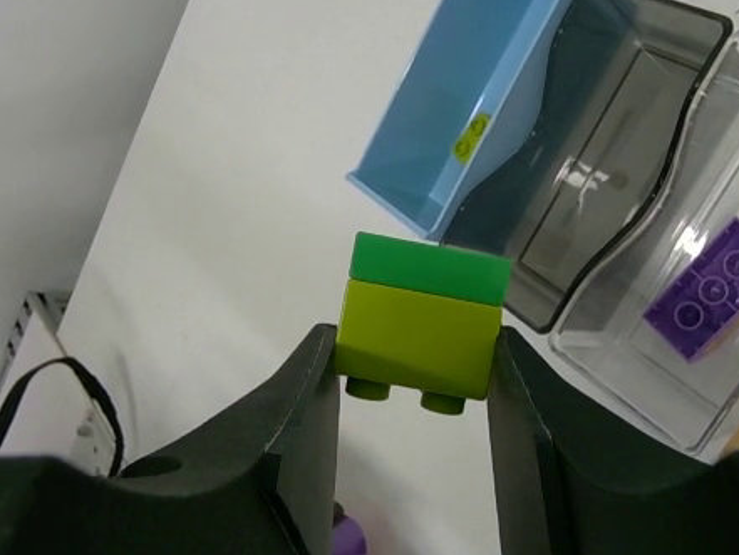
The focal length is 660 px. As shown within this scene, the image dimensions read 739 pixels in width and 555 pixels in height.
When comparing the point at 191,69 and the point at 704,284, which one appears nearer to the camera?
the point at 704,284

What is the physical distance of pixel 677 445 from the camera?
1.033 feet

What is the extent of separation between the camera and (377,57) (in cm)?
49.1

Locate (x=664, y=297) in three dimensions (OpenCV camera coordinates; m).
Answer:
(0.140, 0.010, 0.303)

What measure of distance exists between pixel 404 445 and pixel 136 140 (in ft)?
1.58

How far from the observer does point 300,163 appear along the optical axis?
1.764 ft

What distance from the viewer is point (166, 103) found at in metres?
0.70

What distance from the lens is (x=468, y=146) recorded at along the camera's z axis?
0.39m

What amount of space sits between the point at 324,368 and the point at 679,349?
0.771 ft

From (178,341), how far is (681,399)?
0.45 metres

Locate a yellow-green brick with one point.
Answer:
(468, 138)

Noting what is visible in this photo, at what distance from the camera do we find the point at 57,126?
2.568ft

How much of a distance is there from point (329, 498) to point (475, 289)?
4.7 cm

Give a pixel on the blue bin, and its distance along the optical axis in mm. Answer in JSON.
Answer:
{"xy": [433, 109], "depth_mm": 397}

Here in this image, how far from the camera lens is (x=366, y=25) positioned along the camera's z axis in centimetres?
50.4

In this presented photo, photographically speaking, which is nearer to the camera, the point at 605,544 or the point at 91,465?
the point at 605,544

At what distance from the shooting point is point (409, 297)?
0.429ft

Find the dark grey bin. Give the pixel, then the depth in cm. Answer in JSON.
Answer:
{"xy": [615, 118], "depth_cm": 35.5}

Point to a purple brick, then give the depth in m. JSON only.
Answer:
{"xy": [718, 289], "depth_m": 0.287}

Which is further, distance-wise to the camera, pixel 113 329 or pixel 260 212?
pixel 113 329

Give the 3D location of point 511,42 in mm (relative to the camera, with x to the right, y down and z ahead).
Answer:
(90, -148, 403)
